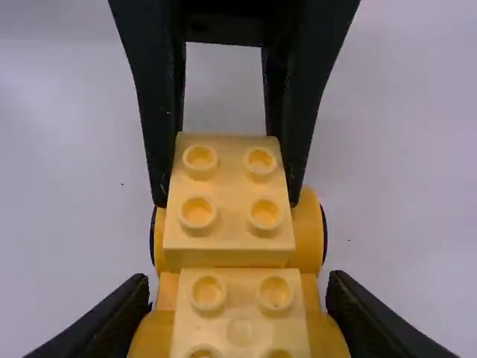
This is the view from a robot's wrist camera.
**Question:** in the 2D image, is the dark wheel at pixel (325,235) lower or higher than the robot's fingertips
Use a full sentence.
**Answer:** In the 2D image, the dark wheel at pixel (325,235) appears higher than the robot's fingertips.

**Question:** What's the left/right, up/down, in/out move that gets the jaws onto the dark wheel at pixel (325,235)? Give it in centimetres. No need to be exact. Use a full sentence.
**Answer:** To bring the fingertips to the dark wheel at pixel (325,235), the gripper must move 3 centimeters right, 1 centimeter up and 2 centimeters forward.

